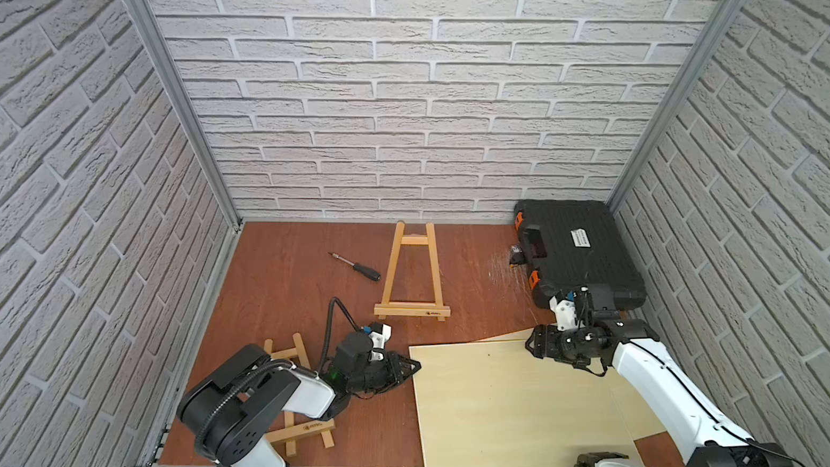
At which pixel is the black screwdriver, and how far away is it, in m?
(370, 273), 1.090 m
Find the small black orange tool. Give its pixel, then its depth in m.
(517, 257), 1.131 m
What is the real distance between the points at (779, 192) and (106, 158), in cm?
121.4
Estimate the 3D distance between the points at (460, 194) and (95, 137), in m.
0.894
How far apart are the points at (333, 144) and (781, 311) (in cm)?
101.9
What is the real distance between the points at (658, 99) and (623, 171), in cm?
21.3
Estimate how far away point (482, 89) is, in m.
0.945
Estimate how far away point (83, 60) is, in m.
0.661
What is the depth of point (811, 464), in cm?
63.4
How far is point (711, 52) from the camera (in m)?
0.834
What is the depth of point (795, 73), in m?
0.657
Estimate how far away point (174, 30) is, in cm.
83.3
